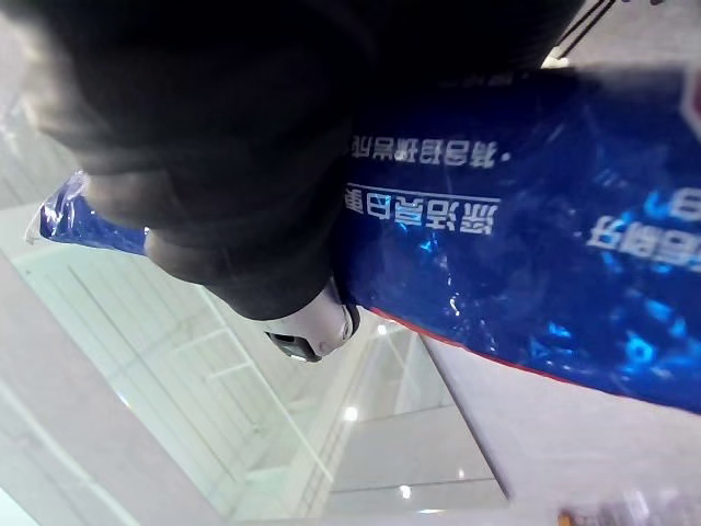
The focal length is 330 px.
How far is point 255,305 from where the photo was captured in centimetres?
8.3

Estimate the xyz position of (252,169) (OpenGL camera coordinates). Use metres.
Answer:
(-0.015, 0.018, -0.056)

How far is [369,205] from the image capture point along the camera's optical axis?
2.87 inches

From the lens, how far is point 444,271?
67mm

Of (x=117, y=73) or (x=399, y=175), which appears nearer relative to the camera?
(x=117, y=73)

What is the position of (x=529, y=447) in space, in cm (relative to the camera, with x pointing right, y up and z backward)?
(23.2, -21.5, -40.9)

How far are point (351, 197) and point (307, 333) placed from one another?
0.041 meters

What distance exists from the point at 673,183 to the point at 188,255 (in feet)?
0.259

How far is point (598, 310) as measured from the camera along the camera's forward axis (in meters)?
0.050

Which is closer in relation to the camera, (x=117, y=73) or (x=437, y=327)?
(x=117, y=73)

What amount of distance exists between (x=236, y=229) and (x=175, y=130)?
20 millimetres

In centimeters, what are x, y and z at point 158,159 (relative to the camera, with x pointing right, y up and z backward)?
(-2.9, 1.8, -5.2)

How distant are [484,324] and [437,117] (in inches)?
1.57

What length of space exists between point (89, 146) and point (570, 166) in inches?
2.86

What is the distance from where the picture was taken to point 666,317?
0.044 meters

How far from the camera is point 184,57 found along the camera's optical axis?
0.043 m

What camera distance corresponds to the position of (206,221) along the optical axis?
0.060 metres

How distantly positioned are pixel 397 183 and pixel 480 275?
0.024m

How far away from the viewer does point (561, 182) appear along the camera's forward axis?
0.163 ft

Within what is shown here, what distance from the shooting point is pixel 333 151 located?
6.6cm

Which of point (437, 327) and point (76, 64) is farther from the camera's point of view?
point (437, 327)
